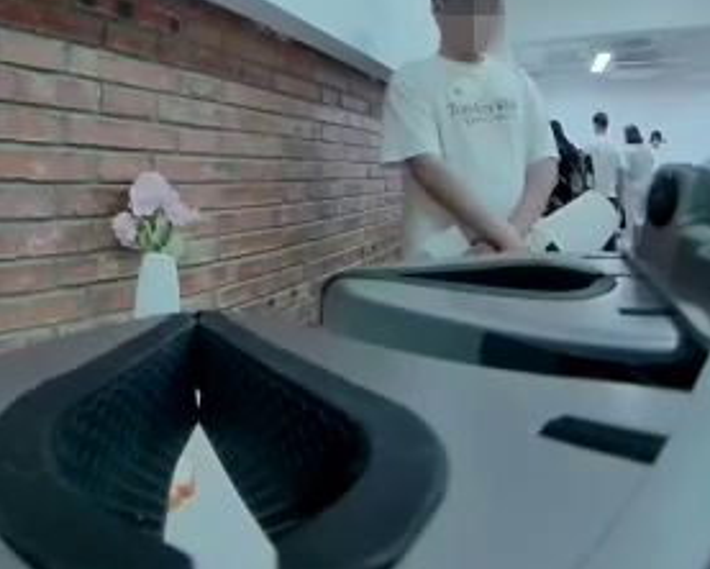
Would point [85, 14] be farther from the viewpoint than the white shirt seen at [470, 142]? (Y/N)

N

